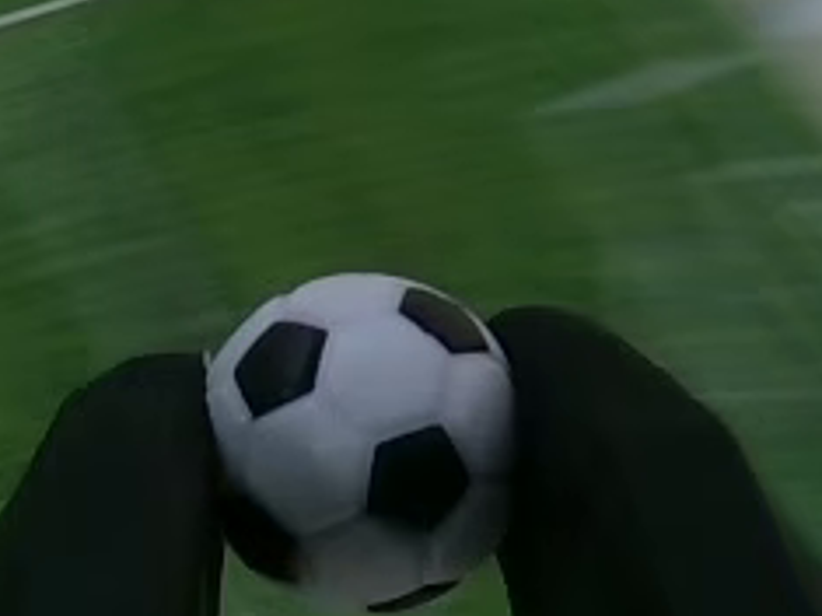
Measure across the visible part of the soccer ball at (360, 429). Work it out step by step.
Physical size ~ 2.2 cm
Opposite edges: (360, 274), (360, 607)
Apparent size = 607 - 274 = 333 px
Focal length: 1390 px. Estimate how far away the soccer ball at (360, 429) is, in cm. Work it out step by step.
Depth = focal length * physical size / apparent size = 1390 * 2.2 / 333 = 9.2 cm
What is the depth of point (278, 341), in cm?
9.0
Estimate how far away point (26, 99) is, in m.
0.212
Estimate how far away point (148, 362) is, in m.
0.091
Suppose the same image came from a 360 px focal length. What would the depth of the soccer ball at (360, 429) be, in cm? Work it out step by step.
Depth = focal length * physical size / apparent size = 360 * 2.2 / 333 = 2.4 cm
